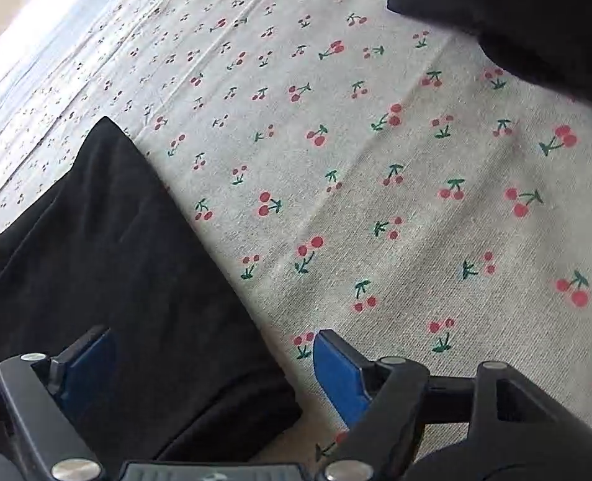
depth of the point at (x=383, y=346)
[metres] Close to 0.174m.
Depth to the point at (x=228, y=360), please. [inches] I'd estimate 7.5in.
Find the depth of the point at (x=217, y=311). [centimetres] 21.1cm or so.
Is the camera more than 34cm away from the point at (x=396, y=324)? No.
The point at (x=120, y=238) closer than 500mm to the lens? Yes.
